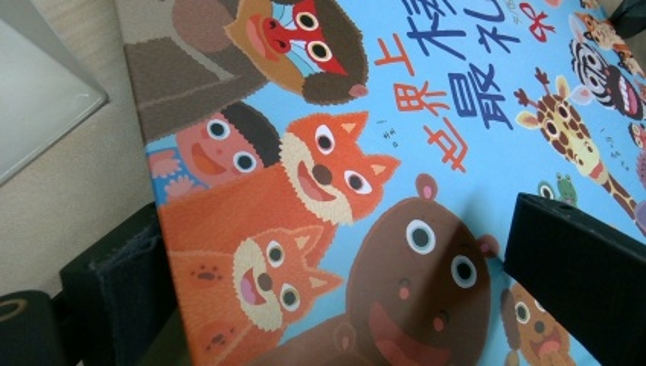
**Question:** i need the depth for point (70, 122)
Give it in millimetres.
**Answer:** 100 mm

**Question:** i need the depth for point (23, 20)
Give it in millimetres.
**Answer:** 104 mm

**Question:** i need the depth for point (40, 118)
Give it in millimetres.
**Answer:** 97 mm

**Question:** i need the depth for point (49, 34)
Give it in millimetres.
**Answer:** 106 mm

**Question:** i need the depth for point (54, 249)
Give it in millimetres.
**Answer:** 91 mm

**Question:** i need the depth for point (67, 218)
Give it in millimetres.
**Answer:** 94 mm

